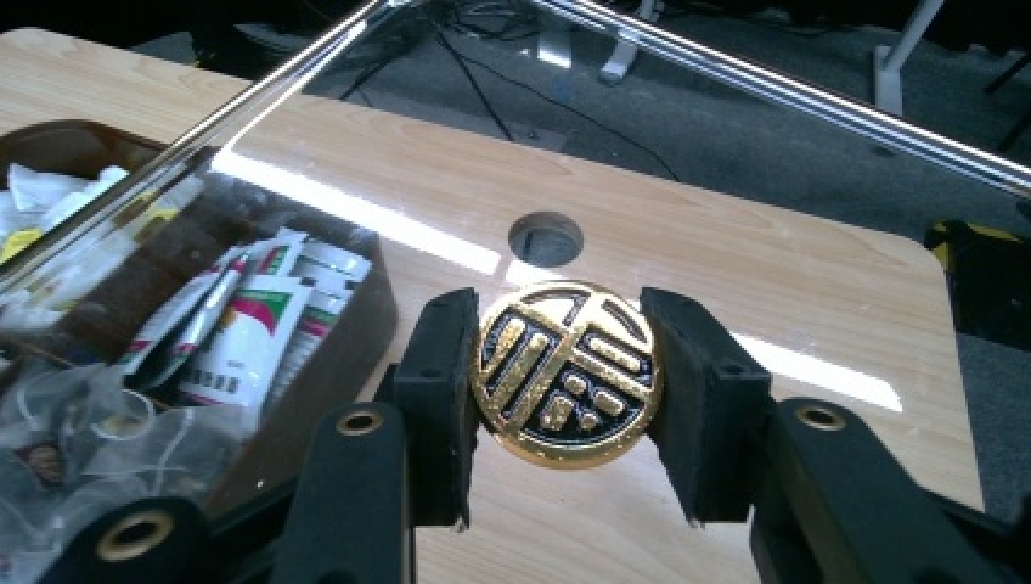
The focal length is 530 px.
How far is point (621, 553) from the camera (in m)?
0.239
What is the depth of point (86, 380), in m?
0.222
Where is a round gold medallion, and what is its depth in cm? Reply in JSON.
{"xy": [567, 371], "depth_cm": 8.8}
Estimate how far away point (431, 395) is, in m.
0.072
